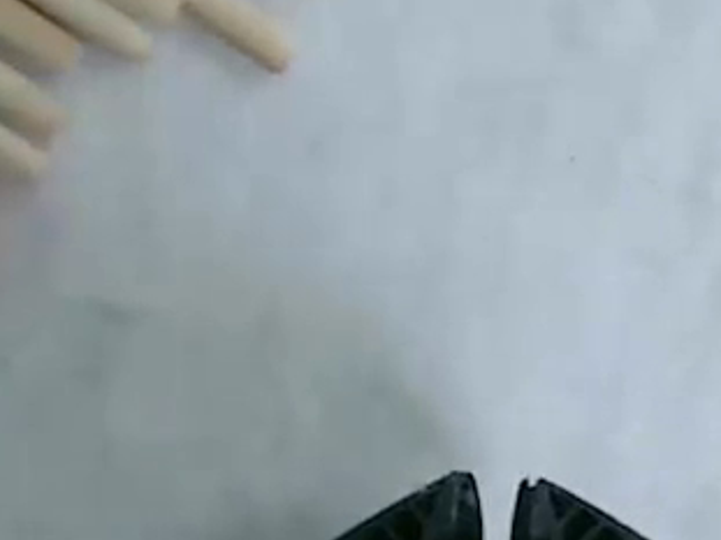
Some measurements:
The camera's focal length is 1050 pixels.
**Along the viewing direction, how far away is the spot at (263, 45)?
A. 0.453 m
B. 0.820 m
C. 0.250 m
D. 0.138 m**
D. 0.138 m

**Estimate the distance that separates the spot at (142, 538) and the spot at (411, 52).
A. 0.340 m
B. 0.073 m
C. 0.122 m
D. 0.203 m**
B. 0.073 m

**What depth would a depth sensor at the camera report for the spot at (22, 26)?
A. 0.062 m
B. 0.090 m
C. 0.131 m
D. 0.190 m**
C. 0.131 m

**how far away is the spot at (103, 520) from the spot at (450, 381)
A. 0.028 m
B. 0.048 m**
B. 0.048 m

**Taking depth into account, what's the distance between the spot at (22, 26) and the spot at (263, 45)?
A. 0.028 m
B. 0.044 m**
A. 0.028 m

